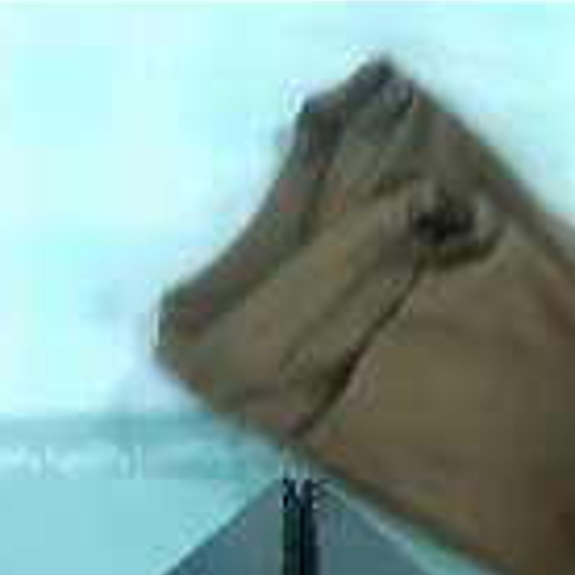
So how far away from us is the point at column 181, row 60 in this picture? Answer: 441 mm
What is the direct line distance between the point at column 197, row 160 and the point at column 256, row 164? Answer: 27 mm
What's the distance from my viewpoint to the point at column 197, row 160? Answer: 436 mm
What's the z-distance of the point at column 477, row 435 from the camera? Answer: 459 mm
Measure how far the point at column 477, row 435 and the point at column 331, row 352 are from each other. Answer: 83 mm
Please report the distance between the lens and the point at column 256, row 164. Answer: 446 mm
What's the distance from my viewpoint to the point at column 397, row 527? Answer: 440 mm
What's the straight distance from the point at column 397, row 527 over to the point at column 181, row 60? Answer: 226 mm
